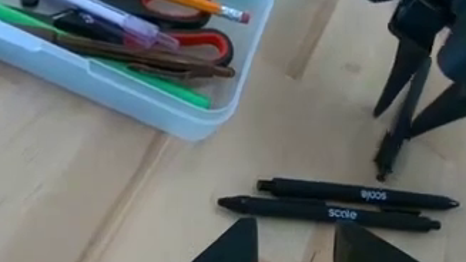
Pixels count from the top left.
does the gripper need to shift left to line up with the green marker seen at (0, 9)
(Y/N) Y
Along the gripper frame's vertical axis, how far is the green marker seen at (0, 9) from where the gripper points? [centimeters] 4.7 centimeters up
Determine the axial distance between the fingertips and the green marker seen at (0, 9). [centimeters] 14.5 centimeters
